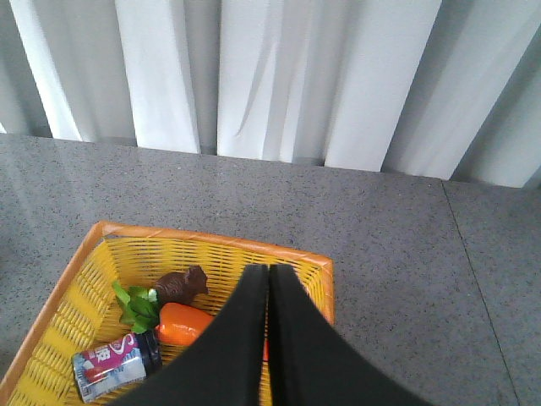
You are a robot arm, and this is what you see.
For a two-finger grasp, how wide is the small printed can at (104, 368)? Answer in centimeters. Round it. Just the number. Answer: 4
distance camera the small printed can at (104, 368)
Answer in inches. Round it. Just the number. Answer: 16
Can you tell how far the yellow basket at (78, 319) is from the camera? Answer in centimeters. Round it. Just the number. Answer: 44
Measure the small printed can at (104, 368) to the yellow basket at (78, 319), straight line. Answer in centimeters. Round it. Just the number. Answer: 7
